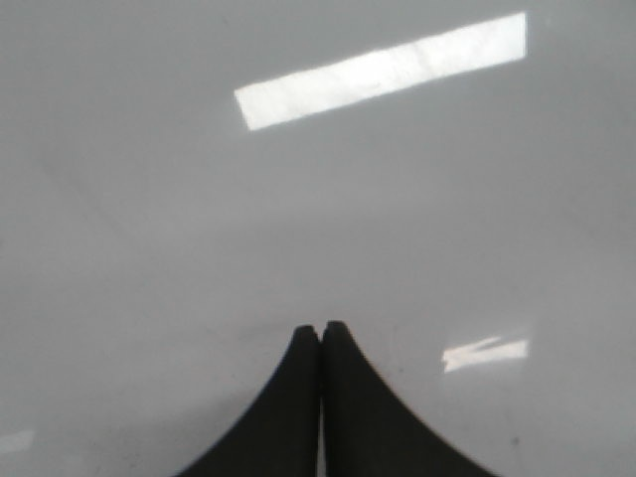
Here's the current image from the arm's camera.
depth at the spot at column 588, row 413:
6 inches.
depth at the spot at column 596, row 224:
6 inches.
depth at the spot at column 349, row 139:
7 inches.
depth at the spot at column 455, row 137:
7 inches.
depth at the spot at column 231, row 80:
7 inches.
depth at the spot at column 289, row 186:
7 inches.
